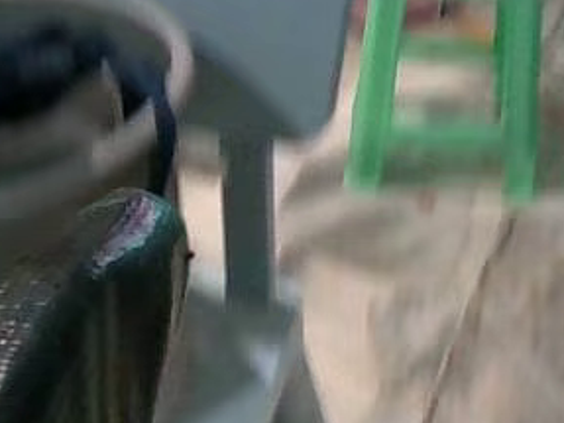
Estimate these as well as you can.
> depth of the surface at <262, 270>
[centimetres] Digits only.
75.9
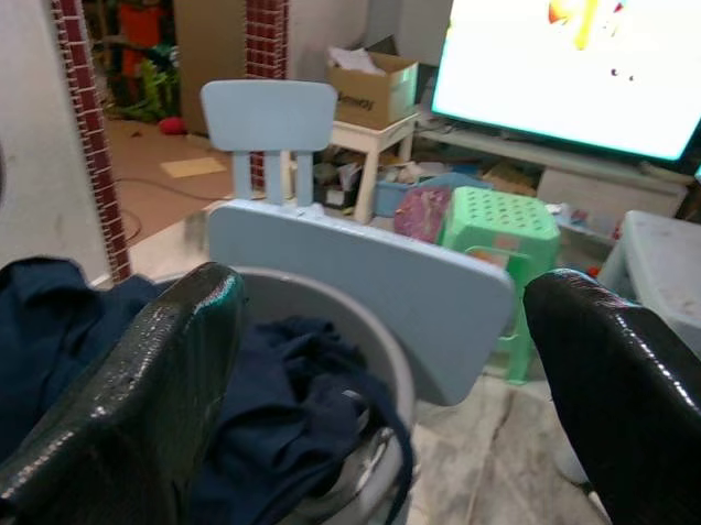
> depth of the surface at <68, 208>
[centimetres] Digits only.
113.9
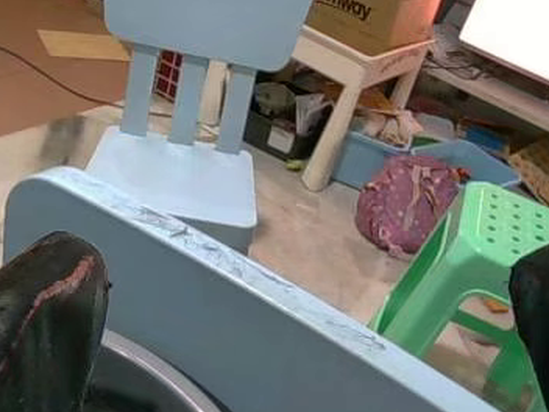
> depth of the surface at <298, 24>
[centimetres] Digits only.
114.9
